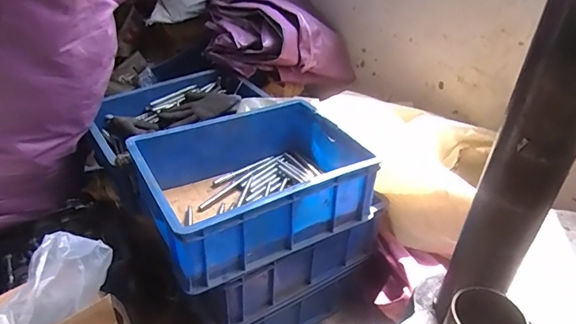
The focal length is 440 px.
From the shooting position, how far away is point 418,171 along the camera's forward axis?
1.017m

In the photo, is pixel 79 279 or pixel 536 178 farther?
pixel 79 279

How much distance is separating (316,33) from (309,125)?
0.303m

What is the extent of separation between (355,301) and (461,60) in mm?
620

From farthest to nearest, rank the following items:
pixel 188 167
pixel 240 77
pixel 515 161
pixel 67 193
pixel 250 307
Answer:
pixel 240 77 → pixel 67 193 → pixel 188 167 → pixel 250 307 → pixel 515 161

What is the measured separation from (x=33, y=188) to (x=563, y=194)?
3.738 feet

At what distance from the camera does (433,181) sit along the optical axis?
3.313 ft

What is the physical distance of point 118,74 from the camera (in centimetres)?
143.7

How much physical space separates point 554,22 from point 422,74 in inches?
34.28

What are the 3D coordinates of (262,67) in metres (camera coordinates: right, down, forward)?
(-0.066, -0.244, 1.147)

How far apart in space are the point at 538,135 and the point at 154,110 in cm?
91.2

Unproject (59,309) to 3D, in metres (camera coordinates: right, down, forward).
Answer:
(-0.361, 0.232, 0.698)

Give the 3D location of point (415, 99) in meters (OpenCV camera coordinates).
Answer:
(0.352, -0.172, 1.219)

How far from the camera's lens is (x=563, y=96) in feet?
1.095

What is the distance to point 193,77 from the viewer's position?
117.9cm

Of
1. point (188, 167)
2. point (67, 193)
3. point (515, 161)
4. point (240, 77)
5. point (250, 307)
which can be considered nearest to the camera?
point (515, 161)

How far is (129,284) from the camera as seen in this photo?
0.965 metres

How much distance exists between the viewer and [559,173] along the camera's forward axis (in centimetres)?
38.0

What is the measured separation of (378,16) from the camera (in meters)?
1.227

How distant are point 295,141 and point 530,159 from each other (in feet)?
2.160

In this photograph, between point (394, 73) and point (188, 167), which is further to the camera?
point (394, 73)

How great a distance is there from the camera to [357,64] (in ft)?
4.381
